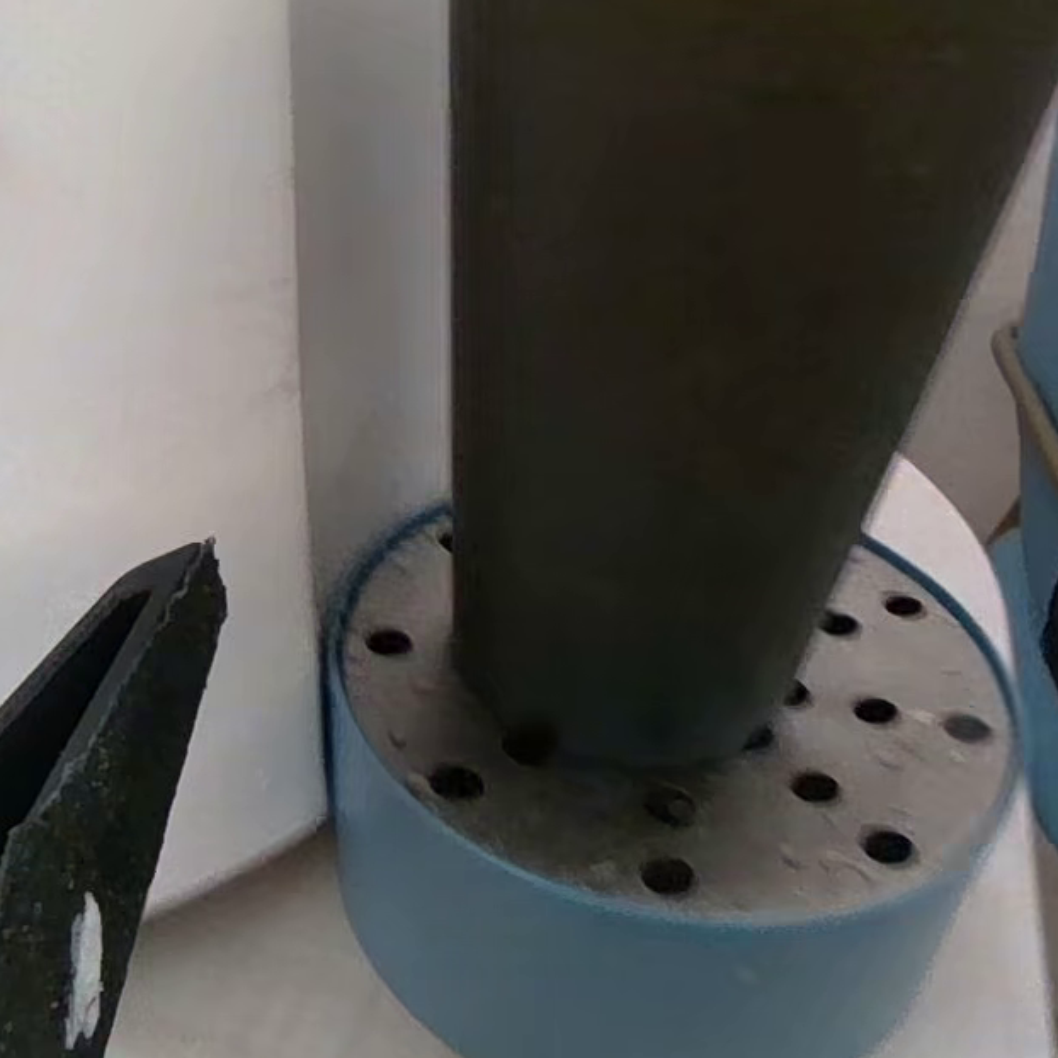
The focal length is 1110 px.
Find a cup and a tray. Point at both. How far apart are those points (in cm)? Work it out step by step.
Cup: at (705, 339), depth ≈ 12.7 cm
Tray: at (638, 1006), depth ≈ 15.7 cm
Gap across the image ≈ 8.7 cm
Depth gap = 15.7 - 12.7 = 3.0 cm
Straight-line distance = sqrt(gap across the image^2 + depth gap^2) = sqrt(8.7^2 + 3.0^2) = 9.2 cm
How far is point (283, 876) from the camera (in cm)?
20.6
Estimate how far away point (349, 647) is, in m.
0.19
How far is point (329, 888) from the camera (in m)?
0.20
